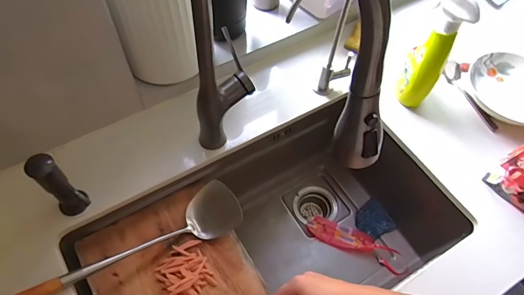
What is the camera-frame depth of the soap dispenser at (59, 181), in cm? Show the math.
Edges: (30, 157), (83, 212)
Physical size parallel to the image plane ≈ 11.3 cm
Apparent size = √((83 - 30)² + (212 - 157)²) = 76 px
Focal length ≈ 350 px
Distance from the camera = focal length × physical size / apparent size = 350 × 11.3 / 76 = 52.0 cm
